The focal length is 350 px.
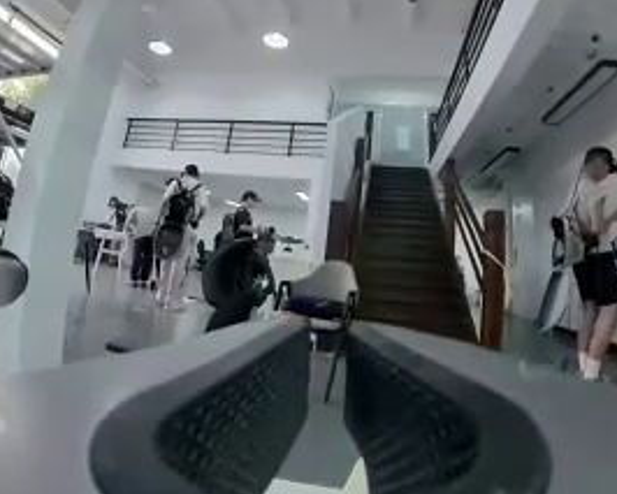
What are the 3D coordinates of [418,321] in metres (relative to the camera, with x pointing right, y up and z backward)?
(1.090, -0.775, -3.480)

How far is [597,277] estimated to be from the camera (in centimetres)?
174.3

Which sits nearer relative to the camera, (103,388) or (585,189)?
(103,388)

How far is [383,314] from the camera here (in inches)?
141.30

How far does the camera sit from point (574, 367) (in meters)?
2.50

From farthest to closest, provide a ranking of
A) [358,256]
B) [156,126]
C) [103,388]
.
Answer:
[156,126]
[358,256]
[103,388]

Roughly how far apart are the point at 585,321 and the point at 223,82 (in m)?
5.08

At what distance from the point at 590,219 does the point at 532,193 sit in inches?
115.34

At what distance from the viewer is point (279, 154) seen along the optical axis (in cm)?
452.2

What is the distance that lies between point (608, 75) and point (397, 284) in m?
2.86

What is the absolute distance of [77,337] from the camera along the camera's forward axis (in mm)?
2460

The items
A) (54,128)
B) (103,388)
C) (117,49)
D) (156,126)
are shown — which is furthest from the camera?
(156,126)

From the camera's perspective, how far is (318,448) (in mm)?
1527

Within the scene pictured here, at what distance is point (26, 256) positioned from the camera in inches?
50.64

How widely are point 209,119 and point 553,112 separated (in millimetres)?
4361

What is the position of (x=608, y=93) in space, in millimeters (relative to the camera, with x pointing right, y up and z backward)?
(2913, 1311, -2431)

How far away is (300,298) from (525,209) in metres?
3.84

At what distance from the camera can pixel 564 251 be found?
6.193 ft

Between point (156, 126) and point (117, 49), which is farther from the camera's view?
point (156, 126)

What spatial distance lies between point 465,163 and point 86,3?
463.9cm

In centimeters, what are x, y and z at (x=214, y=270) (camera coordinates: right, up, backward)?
(-22.1, -5.9, -83.2)

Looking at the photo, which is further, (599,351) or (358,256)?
(358,256)

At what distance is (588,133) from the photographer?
2847 mm
